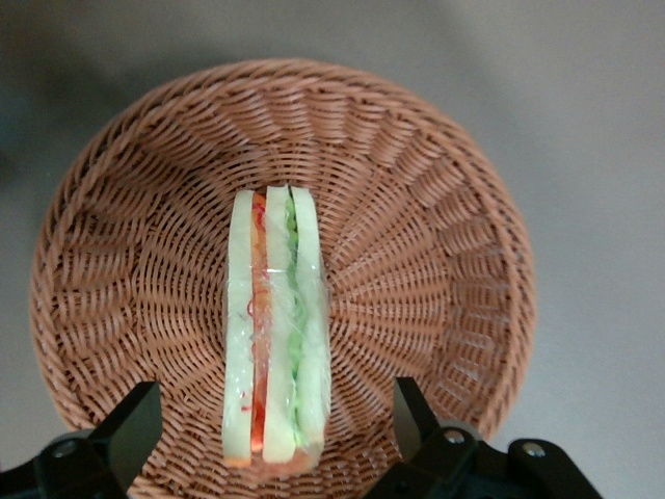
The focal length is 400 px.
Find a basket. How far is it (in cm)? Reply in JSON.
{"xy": [426, 250], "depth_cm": 27.5}
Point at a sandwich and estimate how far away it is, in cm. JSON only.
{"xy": [277, 343], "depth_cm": 18.7}
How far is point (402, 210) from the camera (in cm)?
27.0
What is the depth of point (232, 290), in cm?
20.6
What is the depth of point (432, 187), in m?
0.25
